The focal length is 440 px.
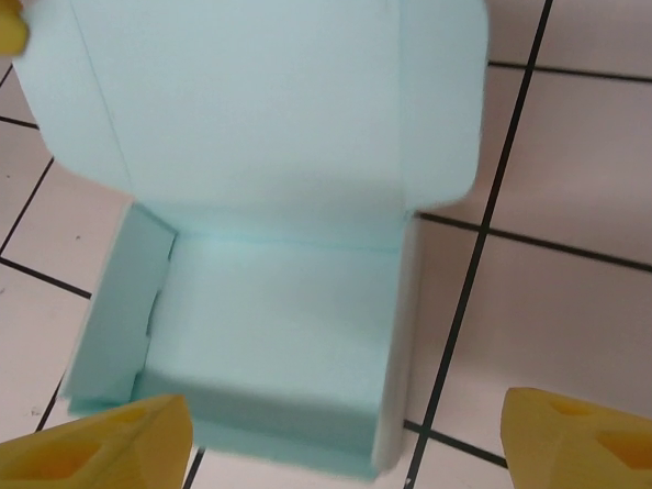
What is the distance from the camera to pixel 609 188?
205mm

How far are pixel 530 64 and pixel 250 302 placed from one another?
0.667 feet

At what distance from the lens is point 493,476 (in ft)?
0.583

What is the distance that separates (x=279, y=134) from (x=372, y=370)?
0.382 ft

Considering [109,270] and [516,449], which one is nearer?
[516,449]

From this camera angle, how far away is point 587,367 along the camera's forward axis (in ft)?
0.598

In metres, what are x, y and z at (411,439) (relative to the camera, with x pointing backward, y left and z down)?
(-0.191, -0.038, 0.087)

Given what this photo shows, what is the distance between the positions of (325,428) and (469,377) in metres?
0.071

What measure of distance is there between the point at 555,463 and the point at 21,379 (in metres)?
0.293

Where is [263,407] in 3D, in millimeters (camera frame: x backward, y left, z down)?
(-214, 31, 81)

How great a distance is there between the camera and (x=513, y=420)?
3.40 inches

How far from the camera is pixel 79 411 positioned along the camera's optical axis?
20.5 centimetres

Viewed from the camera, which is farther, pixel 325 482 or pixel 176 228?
pixel 176 228

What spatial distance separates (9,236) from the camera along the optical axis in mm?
304

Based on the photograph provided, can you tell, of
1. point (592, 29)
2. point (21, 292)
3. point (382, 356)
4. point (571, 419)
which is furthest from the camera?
point (21, 292)

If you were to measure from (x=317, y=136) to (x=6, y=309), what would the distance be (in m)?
0.243

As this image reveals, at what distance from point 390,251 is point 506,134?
88 mm

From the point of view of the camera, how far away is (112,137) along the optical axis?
8.23 inches

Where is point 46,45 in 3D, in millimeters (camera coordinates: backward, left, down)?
(-191, 122, -86)

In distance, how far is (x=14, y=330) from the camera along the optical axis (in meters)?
0.272

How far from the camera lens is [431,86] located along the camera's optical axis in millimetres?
151

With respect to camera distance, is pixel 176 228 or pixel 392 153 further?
pixel 176 228

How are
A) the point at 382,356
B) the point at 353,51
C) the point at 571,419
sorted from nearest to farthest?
the point at 571,419, the point at 353,51, the point at 382,356
